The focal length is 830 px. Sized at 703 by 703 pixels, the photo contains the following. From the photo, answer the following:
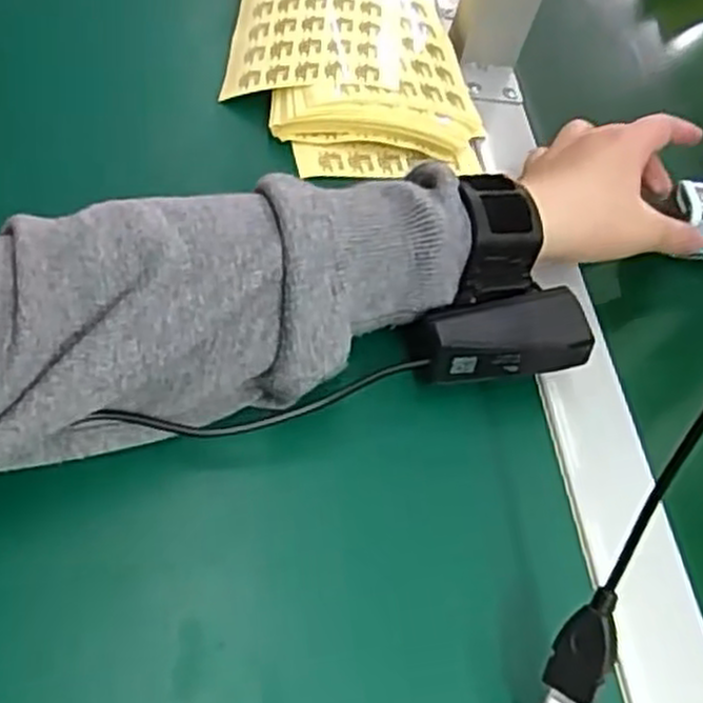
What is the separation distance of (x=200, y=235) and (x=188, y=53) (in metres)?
0.34

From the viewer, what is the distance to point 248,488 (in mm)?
340

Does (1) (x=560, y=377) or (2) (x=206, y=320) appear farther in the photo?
(1) (x=560, y=377)

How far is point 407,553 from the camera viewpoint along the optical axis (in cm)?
33.8

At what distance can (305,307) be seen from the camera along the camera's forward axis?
12.45 inches

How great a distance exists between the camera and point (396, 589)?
1.084ft

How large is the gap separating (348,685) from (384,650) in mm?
17

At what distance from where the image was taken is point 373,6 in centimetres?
48.7

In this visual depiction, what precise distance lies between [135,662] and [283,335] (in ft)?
0.41

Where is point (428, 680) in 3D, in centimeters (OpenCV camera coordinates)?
(2.7, 11.5, 31.3)

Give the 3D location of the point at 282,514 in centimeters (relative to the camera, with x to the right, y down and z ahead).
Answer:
(-2.8, 6.3, 34.0)

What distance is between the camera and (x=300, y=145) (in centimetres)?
44.9

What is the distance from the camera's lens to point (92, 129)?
0.65m

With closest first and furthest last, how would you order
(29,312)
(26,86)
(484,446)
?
1. (29,312)
2. (484,446)
3. (26,86)

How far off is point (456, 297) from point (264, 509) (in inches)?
4.76

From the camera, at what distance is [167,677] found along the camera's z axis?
305 millimetres

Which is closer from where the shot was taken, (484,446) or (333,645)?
(333,645)

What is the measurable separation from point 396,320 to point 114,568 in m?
0.15

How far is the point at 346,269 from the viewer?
33.0 centimetres

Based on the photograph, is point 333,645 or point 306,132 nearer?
point 333,645

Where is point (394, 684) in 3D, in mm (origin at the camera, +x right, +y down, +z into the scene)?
(15, 116, 313)

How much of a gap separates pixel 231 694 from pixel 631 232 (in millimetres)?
259

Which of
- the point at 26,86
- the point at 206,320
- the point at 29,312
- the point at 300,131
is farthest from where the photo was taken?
the point at 26,86
